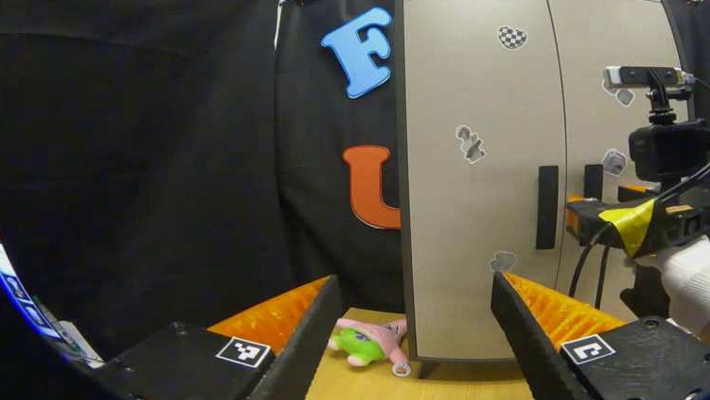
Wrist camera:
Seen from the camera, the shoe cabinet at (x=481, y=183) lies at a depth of 42.8 centimetres.
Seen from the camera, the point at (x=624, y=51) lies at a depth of 27.8 centimetres.
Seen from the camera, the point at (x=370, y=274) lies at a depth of 99.2 centimetres.
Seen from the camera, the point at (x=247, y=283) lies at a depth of 88.6 centimetres.
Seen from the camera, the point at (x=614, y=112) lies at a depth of 31.7 centimetres.
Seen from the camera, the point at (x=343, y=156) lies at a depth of 94.1 centimetres.
